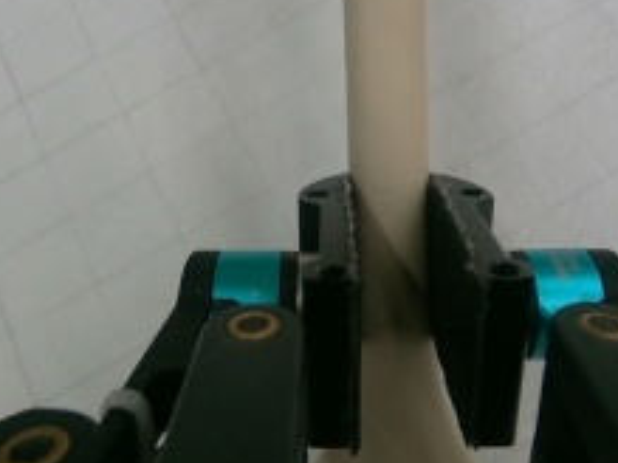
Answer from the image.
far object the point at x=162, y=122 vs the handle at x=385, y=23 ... the point at x=162, y=122
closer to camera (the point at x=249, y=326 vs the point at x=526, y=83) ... the point at x=249, y=326
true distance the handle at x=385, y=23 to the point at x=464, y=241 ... 3 centimetres
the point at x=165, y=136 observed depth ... 16 centimetres
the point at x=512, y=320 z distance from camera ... 7 centimetres
